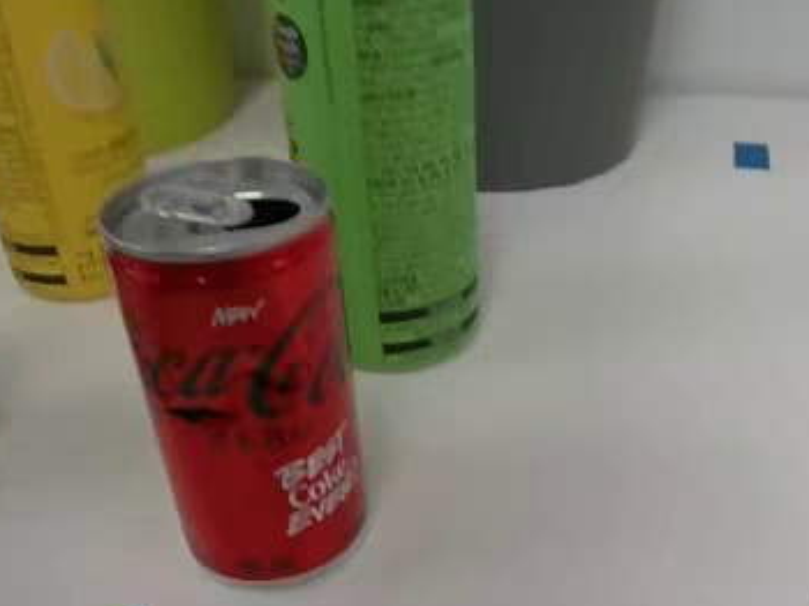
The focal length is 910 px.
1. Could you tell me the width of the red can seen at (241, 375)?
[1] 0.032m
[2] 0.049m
[2] 0.049m
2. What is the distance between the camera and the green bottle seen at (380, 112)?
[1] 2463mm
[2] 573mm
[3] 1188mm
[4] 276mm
[4] 276mm
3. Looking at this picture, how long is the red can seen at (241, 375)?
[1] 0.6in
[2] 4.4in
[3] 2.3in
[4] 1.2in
[2] 4.4in
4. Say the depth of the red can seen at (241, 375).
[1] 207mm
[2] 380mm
[1] 207mm
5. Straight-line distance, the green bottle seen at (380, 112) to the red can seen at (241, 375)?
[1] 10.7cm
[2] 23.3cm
[1] 10.7cm
